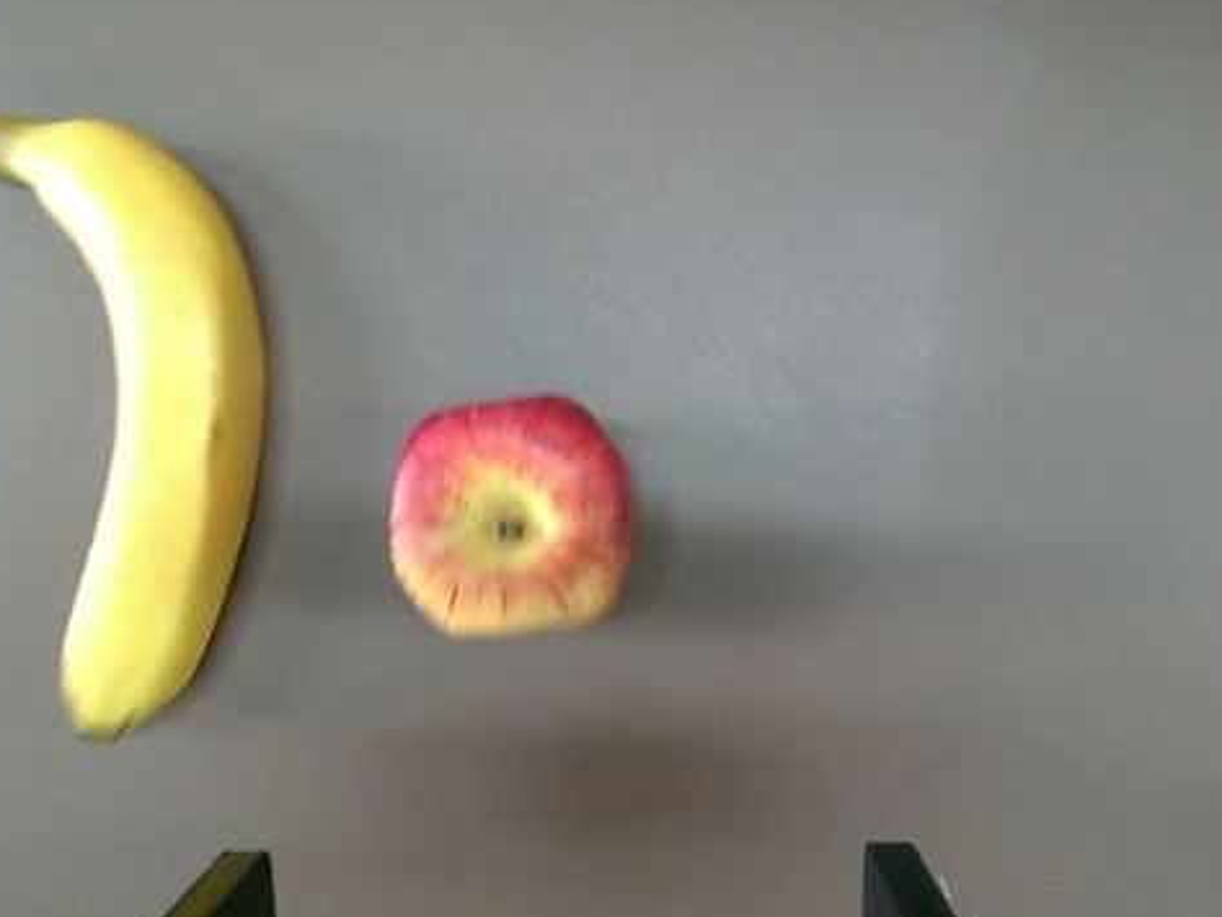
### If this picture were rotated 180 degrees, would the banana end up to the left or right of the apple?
right

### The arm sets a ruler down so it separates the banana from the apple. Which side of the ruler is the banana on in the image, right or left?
left

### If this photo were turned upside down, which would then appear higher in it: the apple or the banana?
the apple

